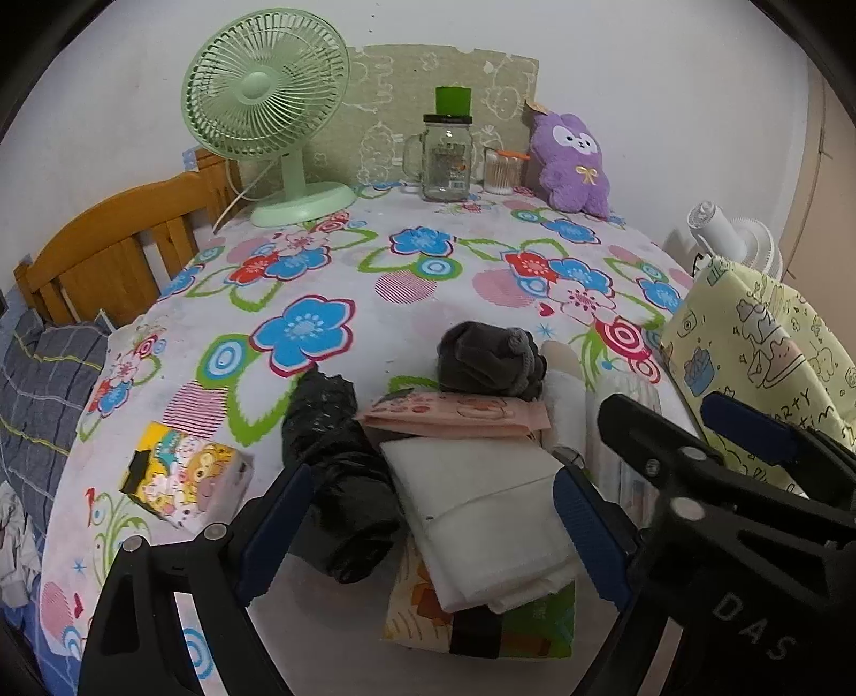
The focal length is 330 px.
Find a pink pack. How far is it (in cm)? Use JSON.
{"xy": [459, 415], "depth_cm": 14.8}
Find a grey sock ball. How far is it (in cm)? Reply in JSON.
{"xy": [487, 358], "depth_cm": 16.1}
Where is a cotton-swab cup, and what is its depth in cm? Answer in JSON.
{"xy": [503, 171], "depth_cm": 47.2}
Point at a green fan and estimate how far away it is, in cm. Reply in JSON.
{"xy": [267, 118], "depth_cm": 25.9}
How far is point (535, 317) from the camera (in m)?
0.253
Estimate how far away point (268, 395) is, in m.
0.192
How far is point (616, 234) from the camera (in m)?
0.416
